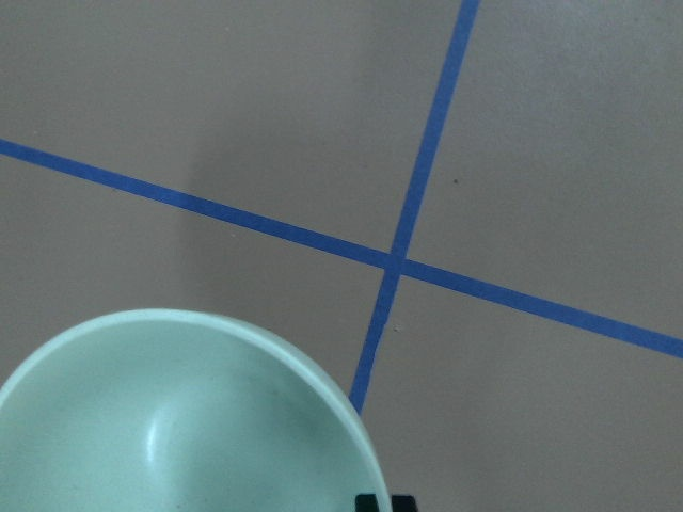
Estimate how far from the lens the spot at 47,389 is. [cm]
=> Approximately 17.0 cm
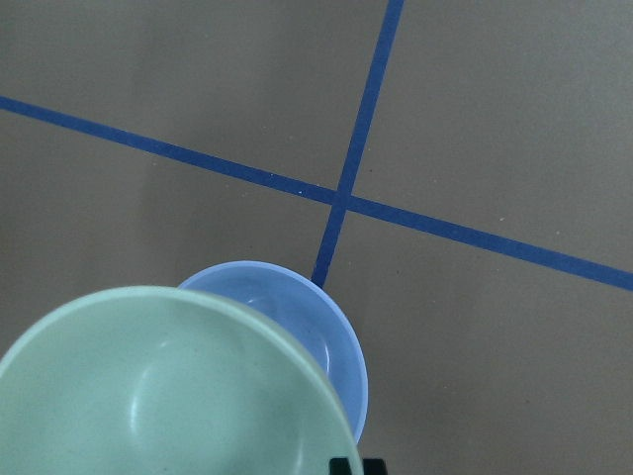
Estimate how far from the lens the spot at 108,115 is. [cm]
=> Approximately 34.0 cm
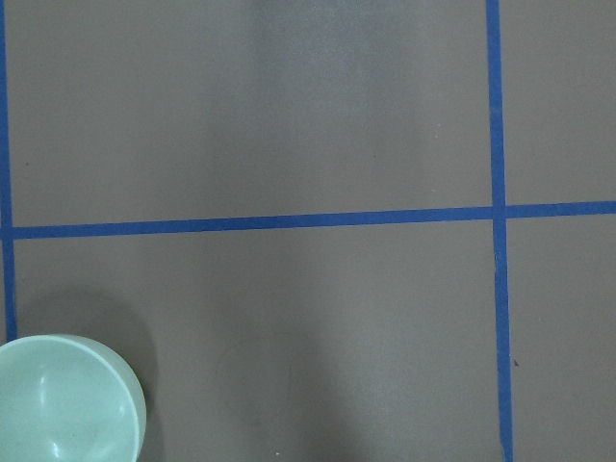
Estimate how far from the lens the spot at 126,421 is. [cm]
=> Approximately 35.4 cm
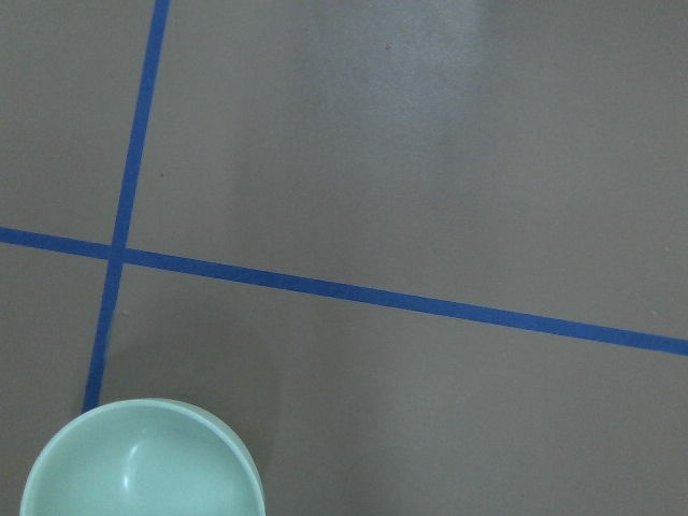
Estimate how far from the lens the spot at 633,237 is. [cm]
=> Approximately 32.3 cm
